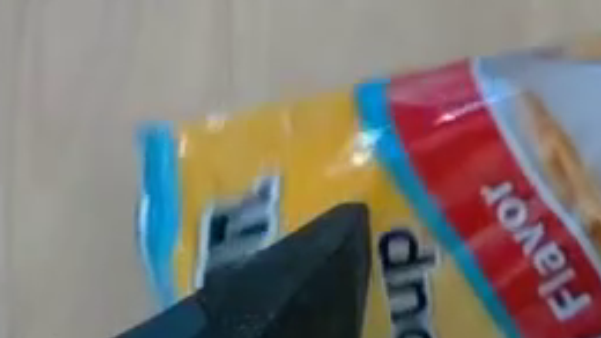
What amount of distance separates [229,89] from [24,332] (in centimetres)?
5.8

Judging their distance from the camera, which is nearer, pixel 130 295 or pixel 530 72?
pixel 530 72

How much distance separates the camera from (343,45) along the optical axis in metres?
0.151

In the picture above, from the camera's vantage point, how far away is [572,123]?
0.367ft

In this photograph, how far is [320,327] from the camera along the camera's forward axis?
8.6 centimetres

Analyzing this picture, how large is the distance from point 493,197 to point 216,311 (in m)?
0.053

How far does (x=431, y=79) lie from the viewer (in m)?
0.123

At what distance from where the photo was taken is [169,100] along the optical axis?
15.7 cm

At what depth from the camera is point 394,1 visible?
151mm

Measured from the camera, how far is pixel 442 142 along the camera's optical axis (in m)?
0.117

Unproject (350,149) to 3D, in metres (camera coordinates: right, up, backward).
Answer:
(0.008, 0.003, -0.121)

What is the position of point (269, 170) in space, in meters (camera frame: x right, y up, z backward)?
(-0.004, 0.000, -0.125)

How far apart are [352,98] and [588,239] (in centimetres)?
4.5

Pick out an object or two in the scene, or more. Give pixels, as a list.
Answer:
- red band (512, 177)

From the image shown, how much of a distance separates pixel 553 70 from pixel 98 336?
9.6 cm

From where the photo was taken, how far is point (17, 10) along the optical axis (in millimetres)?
167

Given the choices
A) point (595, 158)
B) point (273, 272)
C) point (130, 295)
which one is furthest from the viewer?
point (130, 295)

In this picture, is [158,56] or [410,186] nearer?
[410,186]
